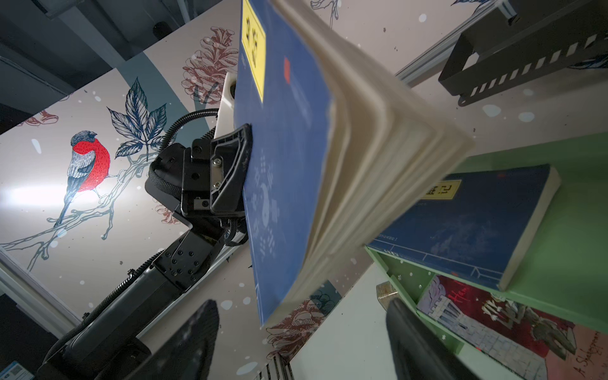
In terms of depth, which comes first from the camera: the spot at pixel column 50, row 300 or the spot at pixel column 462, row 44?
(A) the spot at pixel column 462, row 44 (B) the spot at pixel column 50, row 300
(A)
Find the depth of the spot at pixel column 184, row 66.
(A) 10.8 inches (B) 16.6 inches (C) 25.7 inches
(C)
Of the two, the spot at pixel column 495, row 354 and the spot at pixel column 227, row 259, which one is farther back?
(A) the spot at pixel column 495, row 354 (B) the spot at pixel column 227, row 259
(B)
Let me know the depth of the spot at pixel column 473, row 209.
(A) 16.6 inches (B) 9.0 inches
(B)
